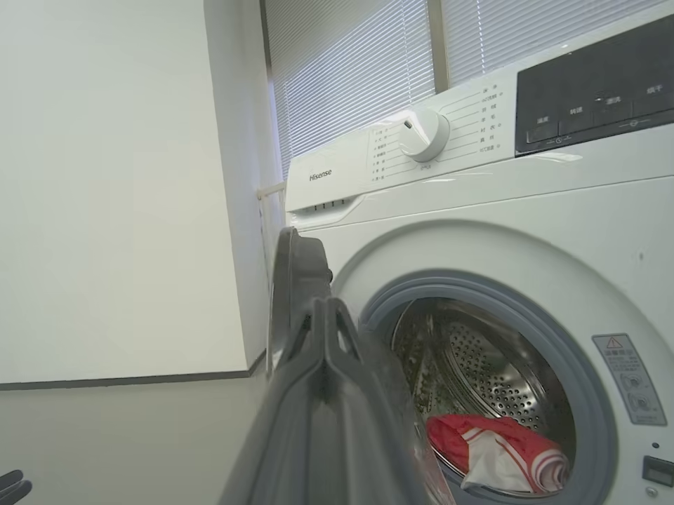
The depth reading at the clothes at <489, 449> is 48.3 cm.
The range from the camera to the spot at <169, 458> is 102.0 cm.
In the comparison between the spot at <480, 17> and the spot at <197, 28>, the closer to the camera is the spot at <480, 17>.
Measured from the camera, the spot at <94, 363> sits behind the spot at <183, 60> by 24.1 cm.
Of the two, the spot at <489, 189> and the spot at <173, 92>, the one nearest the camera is the spot at <489, 189>.
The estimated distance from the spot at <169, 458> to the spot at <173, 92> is 132.2 cm.
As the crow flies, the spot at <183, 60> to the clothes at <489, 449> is 153.7 cm.
